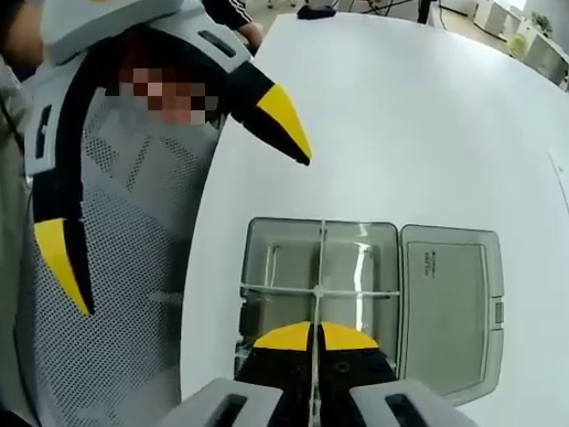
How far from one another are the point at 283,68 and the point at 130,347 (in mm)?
446

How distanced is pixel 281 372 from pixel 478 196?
278 millimetres

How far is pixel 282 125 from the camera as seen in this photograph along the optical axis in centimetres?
12.2

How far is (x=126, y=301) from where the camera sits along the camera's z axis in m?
0.192

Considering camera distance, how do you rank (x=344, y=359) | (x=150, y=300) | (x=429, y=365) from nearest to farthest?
(x=344, y=359), (x=429, y=365), (x=150, y=300)

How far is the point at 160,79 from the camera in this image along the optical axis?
0.110 m

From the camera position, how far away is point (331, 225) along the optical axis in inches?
6.89

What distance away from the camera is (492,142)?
0.752 ft

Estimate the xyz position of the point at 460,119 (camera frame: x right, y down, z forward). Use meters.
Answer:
(0.256, -0.144, 0.252)

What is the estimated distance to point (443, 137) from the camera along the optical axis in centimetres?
24.3

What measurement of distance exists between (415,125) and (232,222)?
25.7cm

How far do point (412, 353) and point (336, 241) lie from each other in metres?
0.125

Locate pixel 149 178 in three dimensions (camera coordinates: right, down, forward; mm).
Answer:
(-153, -40, 230)

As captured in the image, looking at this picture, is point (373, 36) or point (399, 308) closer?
point (399, 308)

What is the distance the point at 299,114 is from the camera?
286mm

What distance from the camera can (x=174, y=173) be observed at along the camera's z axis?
0.256m

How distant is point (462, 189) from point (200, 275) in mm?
306

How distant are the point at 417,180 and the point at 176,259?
29.1 cm

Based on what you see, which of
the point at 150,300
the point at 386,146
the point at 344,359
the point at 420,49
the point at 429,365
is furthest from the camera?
the point at 420,49

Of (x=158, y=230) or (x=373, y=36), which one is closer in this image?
(x=158, y=230)

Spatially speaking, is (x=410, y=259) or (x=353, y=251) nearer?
(x=410, y=259)

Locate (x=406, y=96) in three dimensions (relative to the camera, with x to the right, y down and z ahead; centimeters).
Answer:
(17.6, -17.6, 27.9)

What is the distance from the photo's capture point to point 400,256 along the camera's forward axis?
0.529 feet
